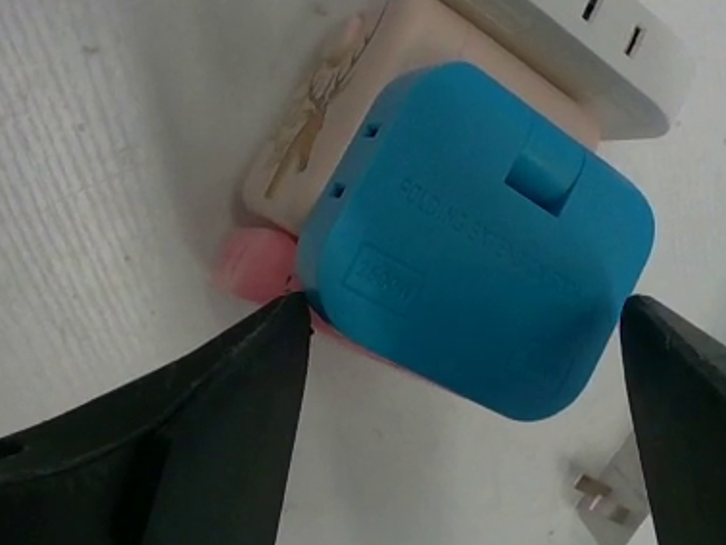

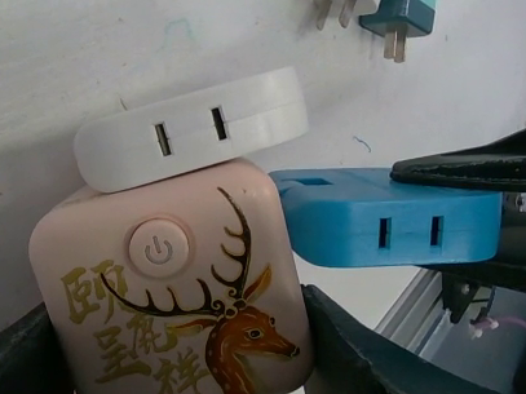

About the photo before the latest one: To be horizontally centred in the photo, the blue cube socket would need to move left.
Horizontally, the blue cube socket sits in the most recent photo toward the right.
